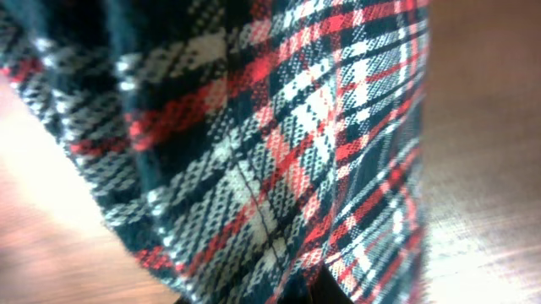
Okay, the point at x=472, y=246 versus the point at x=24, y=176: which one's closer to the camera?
The point at x=472, y=246.
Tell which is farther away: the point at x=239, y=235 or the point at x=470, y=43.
The point at x=470, y=43.
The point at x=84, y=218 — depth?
About 9.5 inches.
